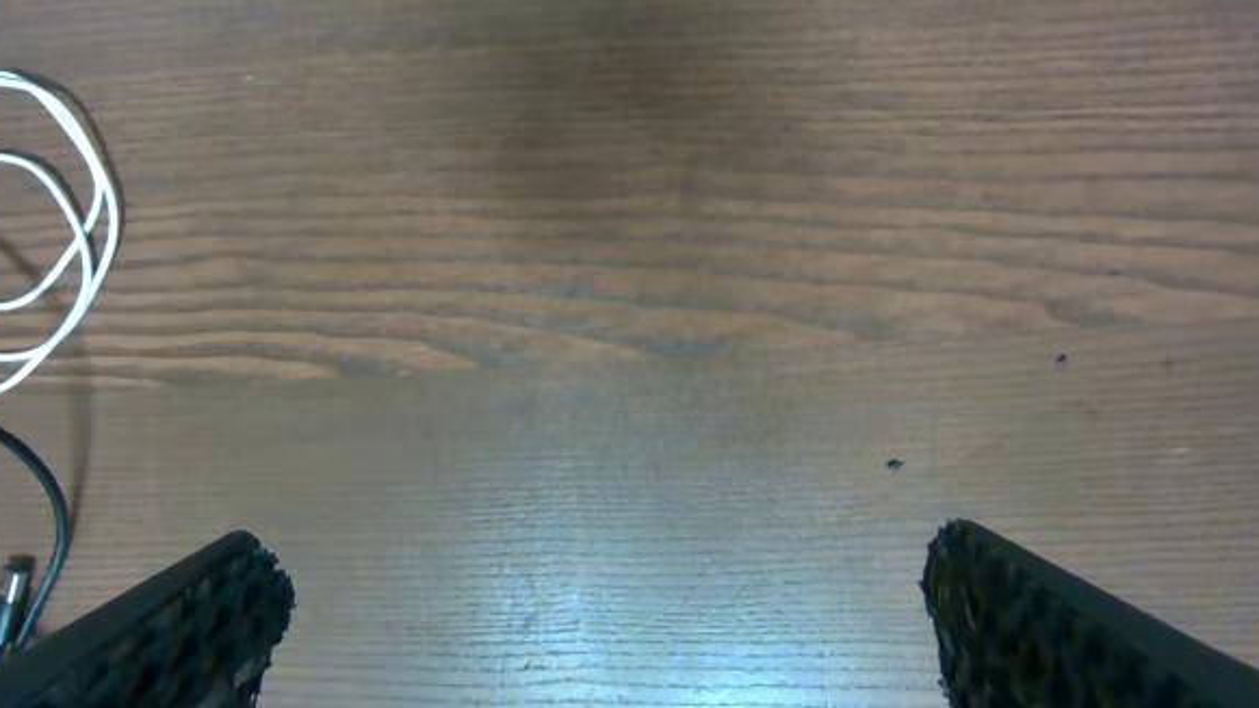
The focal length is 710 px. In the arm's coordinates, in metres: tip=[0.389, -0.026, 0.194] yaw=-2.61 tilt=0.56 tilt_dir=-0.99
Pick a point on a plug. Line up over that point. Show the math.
Plug: pixel (7, 605)
Where the gripper would land: (610, 450)
Error right in the image ≈ -0.255 m
Error up in the image ≈ -0.068 m
Image right, in the arm's axes = (cos(yaw), sin(yaw)) = (cos(-2.61), sin(-2.61)) = (-0.862, -0.507)
Image up, in the arm's axes = (-sin(yaw), cos(yaw)) = (0.507, -0.862)
Move = error right × image right + error up × image up = -0.255 × (-0.862, -0.507) + (-0.068) × (0.507, -0.862) = (0.185, 0.188) m
New position = tip + move = (0.389, -0.026) + (0.185, 0.188) = (0.574, 0.162) m
Length of the move = √(0.185² + 0.188²) = 0.264 m
Lined up already (within 0.02 m)? 0.264 ≥ 0.02, so no
